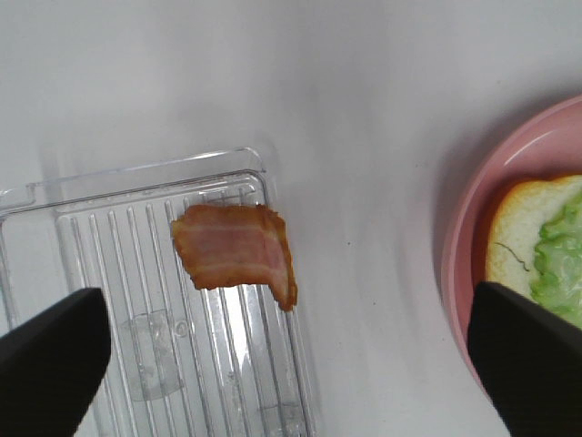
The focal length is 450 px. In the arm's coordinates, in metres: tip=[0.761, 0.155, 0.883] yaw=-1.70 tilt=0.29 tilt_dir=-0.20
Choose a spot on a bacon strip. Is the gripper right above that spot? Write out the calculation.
Bacon strip: pixel (229, 246)
Where the gripper would land: (283, 270)
Gap right in the picture ~ -0.028 m
Gap up in the picture ~ -0.007 m, after correcting for the viewing angle (in raw pixels, the point is above the landing spot)
Picture right, in the arm's axes = (cos(yaw), sin(yaw)) = (cos(-1.70), sin(-1.70)) = (-0.129, -0.992)
Picture up, in the arm's axes = (-sin(yaw), cos(yaw)) = (0.992, -0.129)
Move = gap right * picture right + gap up * picture up = -0.028 * (-0.129, -0.992) + (-0.007) * (0.992, -0.129) = (-0.003, 0.029) m
New position = tip + move = (0.761, 0.155) + (-0.003, 0.029) = (0.758, 0.184) m
Length of the move = sqrt((-0.003)**2 + 0.029**2) = 0.029 m
Lined up (within 0.02 m)? 0.029 >= 0.02, so no
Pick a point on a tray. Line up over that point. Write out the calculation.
Tray: pixel (206, 361)
Where the gripper would land: (283, 270)
Gap right in the picture ~ -0.041 m
Gap up in the picture ~ -0.077 m
Picture right, in the arm's axes = (cos(yaw), sin(yaw)) = (cos(-1.70), sin(-1.70)) = (-0.129, -0.992)
Picture up, in the arm's axes = (-sin(yaw), cos(yaw)) = (0.992, -0.129)
Move = gap right * picture right + gap up * picture up = -0.041 * (-0.129, -0.992) + (-0.077) * (0.992, -0.129) = (-0.071, 0.051) m
New position = tip + move = (0.761, 0.155) + (-0.071, 0.051) = (0.690, 0.206) m
Length of the move = sqrt((-0.071)**2 + 0.051**2) = 0.087 m
Lined up before moving (within 0.02 m)? 0.087 >= 0.02, so no
